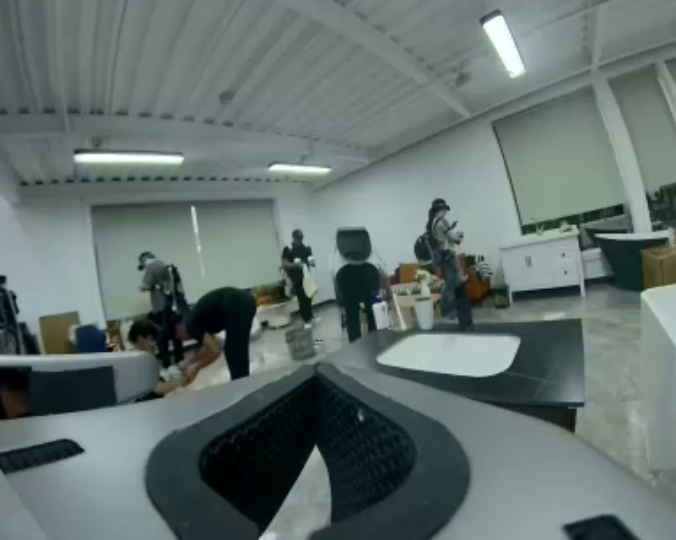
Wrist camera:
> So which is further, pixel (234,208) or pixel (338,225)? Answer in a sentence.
Measured from the camera, the farther of pixel (234,208) and pixel (338,225) is pixel (338,225).
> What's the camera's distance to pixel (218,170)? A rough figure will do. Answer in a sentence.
Pixel (218,170) has a depth from the camera of 413 cm.
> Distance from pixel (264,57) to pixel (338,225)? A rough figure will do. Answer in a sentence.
The 3D distance between pixel (338,225) and pixel (264,57) comes to 413 cm.
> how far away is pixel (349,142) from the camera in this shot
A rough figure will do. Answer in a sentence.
Looking through the camera, pixel (349,142) is about 410 cm away.
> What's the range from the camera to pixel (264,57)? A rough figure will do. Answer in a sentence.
In this image, the depth of pixel (264,57) is roughly 177 cm.
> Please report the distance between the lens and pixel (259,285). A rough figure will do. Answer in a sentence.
The depth of pixel (259,285) is 527 cm.
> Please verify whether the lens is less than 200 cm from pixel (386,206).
no
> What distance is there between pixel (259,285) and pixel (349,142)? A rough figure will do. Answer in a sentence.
The actual distance between pixel (259,285) and pixel (349,142) is close to 324 cm.
